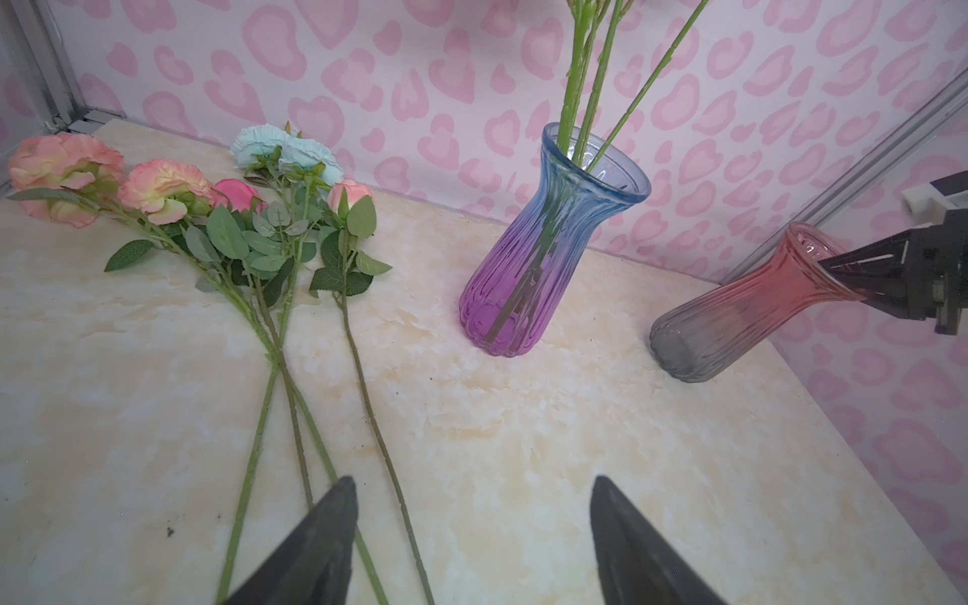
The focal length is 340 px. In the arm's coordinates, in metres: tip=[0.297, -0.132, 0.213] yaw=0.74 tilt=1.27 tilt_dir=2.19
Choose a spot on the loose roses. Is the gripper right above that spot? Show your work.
Loose roses: pixel (230, 246)
Where the gripper would land: (359, 597)
Error right in the image: about -0.176 m
Error up in the image: about 0.234 m
Image right, in the arm's axes = (cos(yaw), sin(yaw)) = (cos(0.74), sin(0.74)) = (0.738, 0.674)
Image up, in the arm's axes = (-sin(yaw), cos(yaw)) = (-0.674, 0.738)
Move = error right * image right + error up * image up = -0.176 * (0.738, 0.674) + 0.234 * (-0.674, 0.738) = (-0.288, 0.054) m
New position = tip + move = (0.297, -0.132) + (-0.288, 0.054) = (0.009, -0.078) m
Length of the move = sqrt((-0.288)^2 + 0.054^2) = 0.293 m
Lined up (within 0.02 m)? 0.293 >= 0.02, so no
